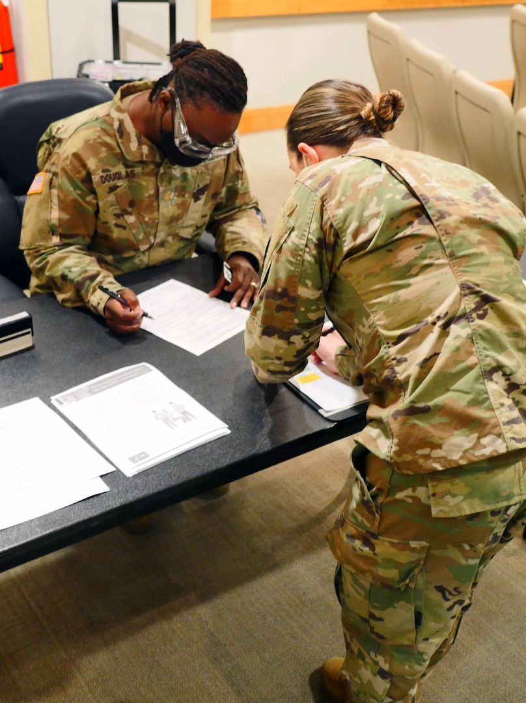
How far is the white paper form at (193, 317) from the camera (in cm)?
166.0
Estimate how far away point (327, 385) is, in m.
1.442
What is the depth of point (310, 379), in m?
1.473
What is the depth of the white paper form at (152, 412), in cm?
132.1
